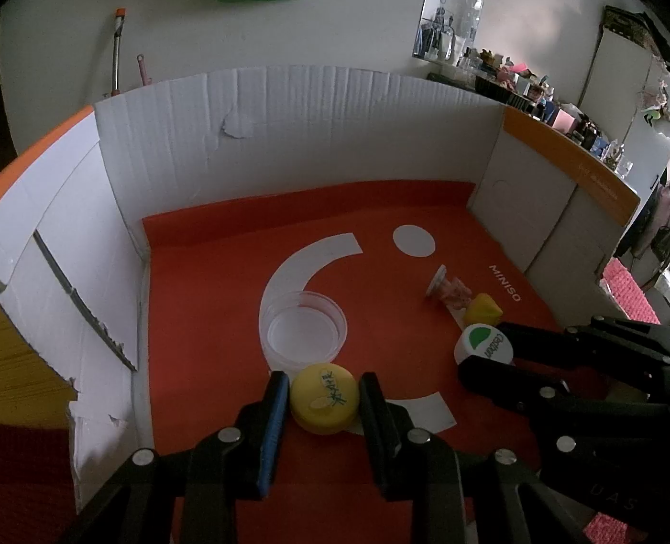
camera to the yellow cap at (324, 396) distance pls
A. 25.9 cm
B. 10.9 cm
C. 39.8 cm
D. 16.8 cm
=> B
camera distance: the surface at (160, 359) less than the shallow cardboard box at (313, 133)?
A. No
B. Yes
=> B
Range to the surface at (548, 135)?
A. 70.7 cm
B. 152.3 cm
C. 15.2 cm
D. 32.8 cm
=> C
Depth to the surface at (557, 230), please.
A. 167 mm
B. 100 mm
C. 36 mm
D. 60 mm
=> A
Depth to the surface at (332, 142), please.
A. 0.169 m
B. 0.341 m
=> A
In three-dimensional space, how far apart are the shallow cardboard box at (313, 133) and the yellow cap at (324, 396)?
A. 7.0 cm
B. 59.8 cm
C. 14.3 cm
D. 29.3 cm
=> C
